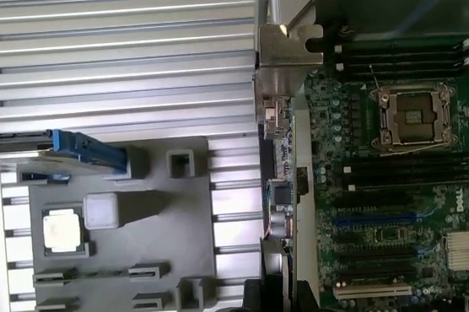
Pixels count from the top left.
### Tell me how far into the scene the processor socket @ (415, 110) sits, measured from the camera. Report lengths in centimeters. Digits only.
38.2

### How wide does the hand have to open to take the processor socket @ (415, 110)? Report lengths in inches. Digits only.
3.2

